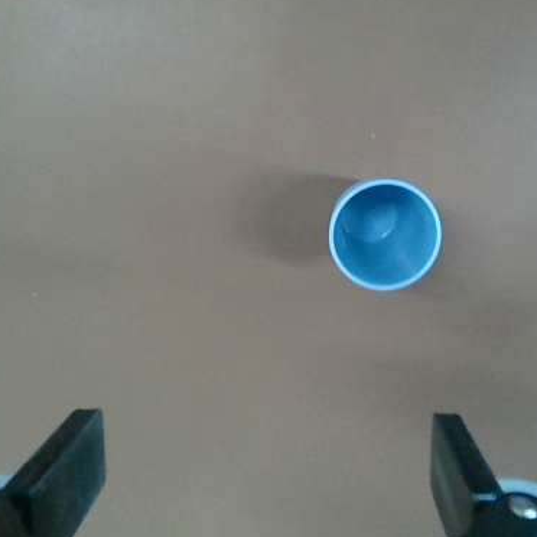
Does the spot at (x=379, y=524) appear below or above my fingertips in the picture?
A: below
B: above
A
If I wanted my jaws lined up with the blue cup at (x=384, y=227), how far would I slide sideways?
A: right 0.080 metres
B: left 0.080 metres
A
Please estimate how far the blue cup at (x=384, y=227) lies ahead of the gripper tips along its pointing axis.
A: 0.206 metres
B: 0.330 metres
B
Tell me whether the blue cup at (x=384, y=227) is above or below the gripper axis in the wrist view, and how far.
up 0.018 metres
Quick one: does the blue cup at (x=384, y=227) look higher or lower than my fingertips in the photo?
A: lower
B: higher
B
